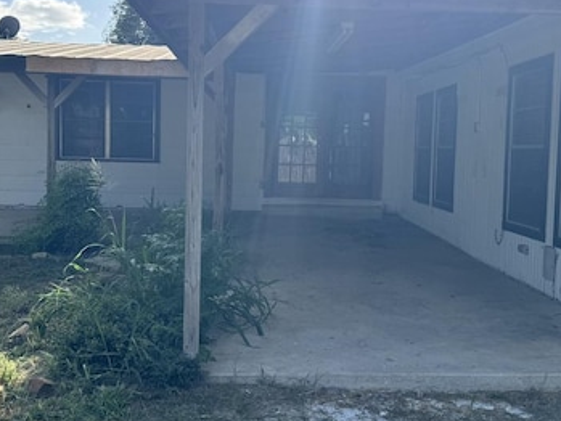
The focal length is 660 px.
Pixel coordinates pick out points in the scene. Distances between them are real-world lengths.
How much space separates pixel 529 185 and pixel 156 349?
12.1 feet

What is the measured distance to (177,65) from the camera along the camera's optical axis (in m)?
8.06

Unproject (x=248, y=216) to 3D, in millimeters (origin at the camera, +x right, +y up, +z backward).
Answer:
(-492, -85, -10129)

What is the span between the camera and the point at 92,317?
3907 mm

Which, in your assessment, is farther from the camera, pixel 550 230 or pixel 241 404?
pixel 550 230

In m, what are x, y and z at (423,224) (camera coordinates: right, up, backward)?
(2.01, -0.19, -9.34)

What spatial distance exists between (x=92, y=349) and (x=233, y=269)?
183 cm

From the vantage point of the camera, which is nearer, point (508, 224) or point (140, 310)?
point (140, 310)

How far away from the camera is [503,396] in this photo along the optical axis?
11.8 feet

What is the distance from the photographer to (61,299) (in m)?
4.47

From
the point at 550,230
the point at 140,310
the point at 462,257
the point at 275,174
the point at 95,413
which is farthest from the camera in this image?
the point at 275,174

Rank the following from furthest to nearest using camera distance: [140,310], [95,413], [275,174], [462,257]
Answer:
1. [275,174]
2. [462,257]
3. [140,310]
4. [95,413]

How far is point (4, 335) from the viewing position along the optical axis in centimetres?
450

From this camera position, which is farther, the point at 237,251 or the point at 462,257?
the point at 462,257

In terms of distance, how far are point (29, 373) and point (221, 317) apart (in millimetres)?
1230

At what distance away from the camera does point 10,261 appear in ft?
22.4

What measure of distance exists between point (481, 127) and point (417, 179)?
271cm

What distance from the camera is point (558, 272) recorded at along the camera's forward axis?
5.29 metres

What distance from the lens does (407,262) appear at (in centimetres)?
691

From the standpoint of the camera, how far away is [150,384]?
358 centimetres

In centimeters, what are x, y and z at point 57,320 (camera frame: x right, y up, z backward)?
(-147, -73, -439)

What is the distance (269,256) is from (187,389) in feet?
11.6

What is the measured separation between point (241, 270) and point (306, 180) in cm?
461
